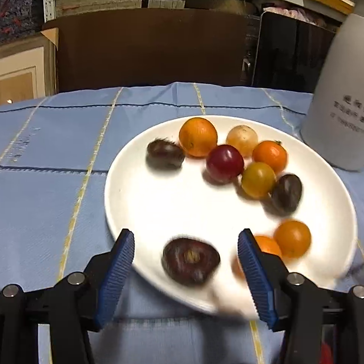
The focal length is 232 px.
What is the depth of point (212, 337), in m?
0.14
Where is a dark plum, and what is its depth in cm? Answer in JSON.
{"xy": [191, 260], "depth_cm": 15.7}
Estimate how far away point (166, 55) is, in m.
0.89
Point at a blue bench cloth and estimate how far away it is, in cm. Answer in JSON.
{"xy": [12, 193], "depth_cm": 22.3}
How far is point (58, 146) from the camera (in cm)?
29.3
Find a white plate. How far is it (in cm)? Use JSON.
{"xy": [151, 208], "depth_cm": 22.3}
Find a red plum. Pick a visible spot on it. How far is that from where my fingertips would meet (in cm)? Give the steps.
Where the fingertips would meet: pixel (185, 237), depth ≈ 13.1 cm
Red plum: pixel (225, 163), depth ≈ 23.5 cm
Forward = object depth − fingertip depth = 23.5 − 13.1 = 10.4 cm
Right of the fingertips ≈ 4.1 cm
Down from the fingertips ≈ -4.8 cm
Total distance = √(forward² + right² + down²) = √(10.4² + 4.1² + (-4.8)²) = 12.2 cm
